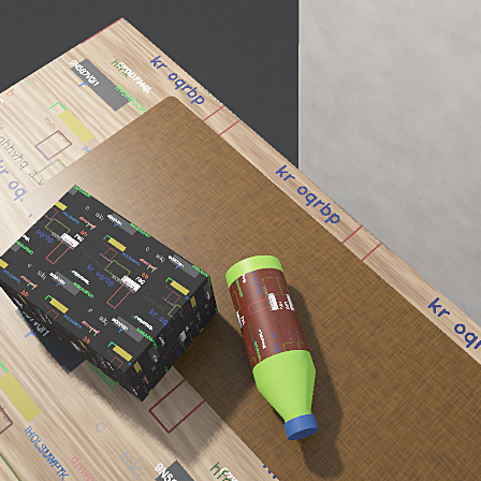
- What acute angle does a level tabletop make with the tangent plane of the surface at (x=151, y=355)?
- 90 deg
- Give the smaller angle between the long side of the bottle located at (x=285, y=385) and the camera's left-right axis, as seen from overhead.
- 75 deg
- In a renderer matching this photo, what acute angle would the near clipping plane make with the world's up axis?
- 61 deg
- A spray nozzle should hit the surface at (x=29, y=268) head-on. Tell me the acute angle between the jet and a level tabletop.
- 90 deg
